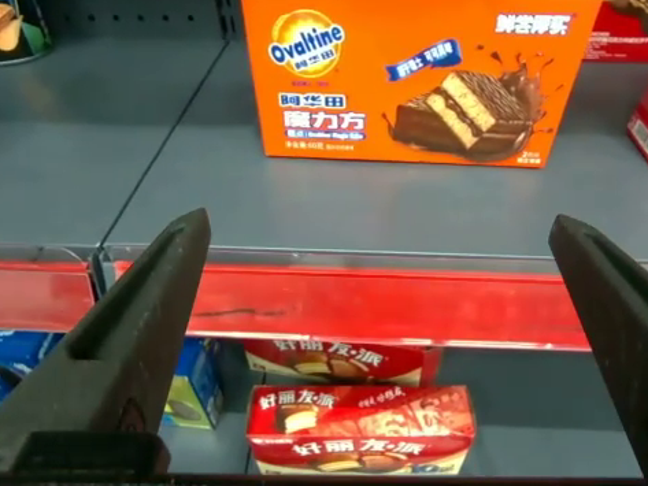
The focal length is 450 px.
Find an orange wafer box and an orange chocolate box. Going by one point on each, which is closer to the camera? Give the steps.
Orange wafer box: pixel (413, 77), depth: about 25.7 cm
Orange chocolate box: pixel (367, 429), depth: about 50.6 cm
Comparison: 25.7 < 50.6
Closer to the camera: orange wafer box
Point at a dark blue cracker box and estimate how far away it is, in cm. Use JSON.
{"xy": [193, 405], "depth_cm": 58.8}
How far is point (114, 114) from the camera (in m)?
0.35
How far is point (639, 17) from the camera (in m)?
0.39
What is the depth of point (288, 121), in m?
0.29
